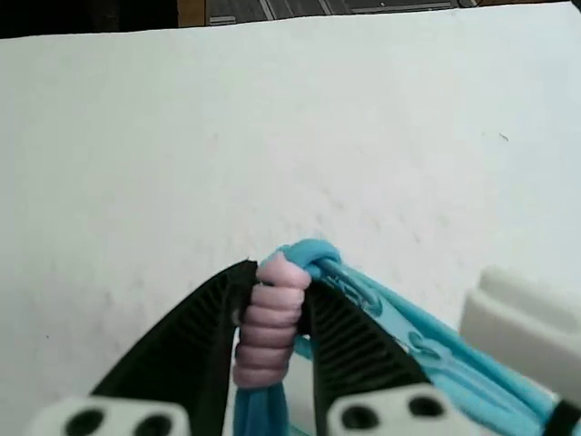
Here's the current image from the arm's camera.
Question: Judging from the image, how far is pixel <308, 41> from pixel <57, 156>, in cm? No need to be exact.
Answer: 27 centimeters

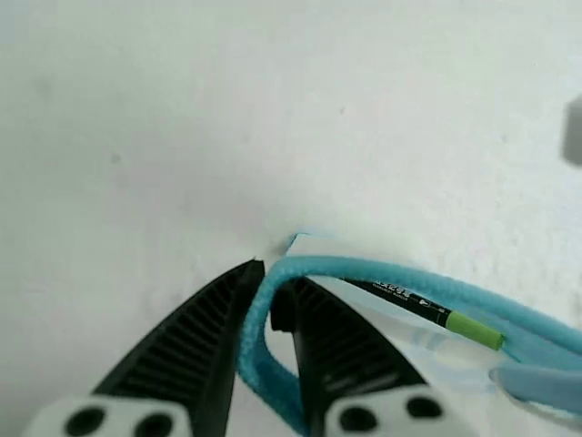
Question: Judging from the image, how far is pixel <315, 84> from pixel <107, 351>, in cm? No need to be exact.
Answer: 22 centimeters

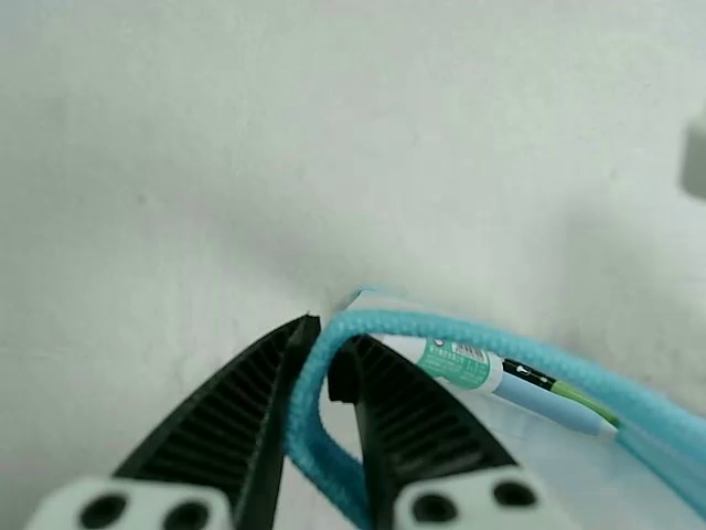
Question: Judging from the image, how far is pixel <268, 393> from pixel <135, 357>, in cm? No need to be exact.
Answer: 18 centimeters

